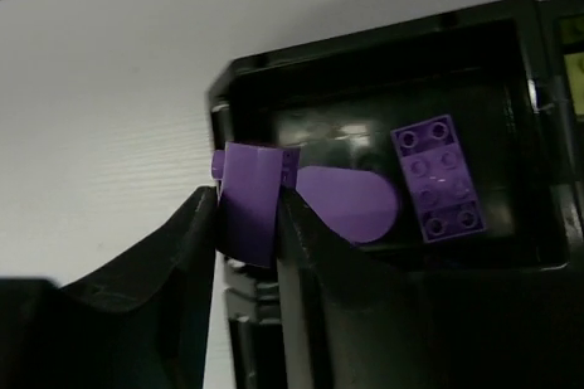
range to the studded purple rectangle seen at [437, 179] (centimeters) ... 26.0
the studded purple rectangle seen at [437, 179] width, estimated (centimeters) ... 3.2
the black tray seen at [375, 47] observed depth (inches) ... 9.1
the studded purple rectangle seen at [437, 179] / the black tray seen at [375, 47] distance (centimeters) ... 8.1
